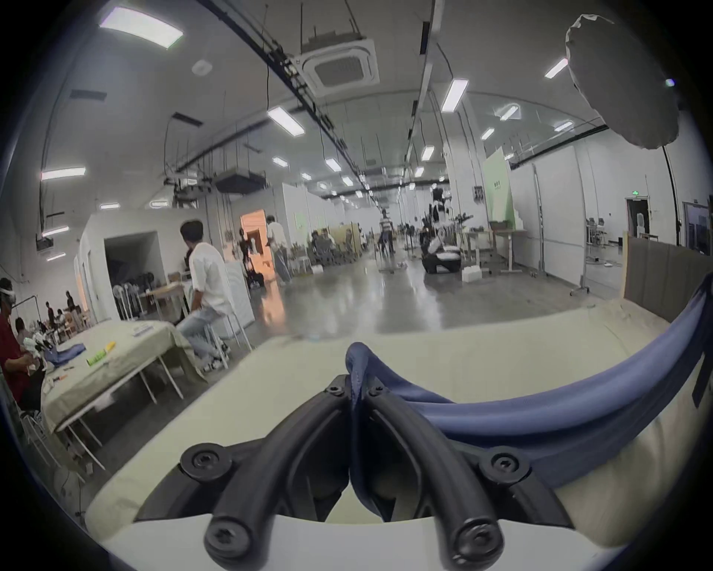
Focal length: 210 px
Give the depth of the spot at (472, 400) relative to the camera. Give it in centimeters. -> 40.9 cm
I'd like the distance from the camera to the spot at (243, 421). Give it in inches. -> 16.9 in
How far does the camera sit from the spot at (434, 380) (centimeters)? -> 51.7 cm
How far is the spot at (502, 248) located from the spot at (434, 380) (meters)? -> 4.744 m
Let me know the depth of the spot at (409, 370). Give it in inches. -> 23.0 in
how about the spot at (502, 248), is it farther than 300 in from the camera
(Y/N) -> N
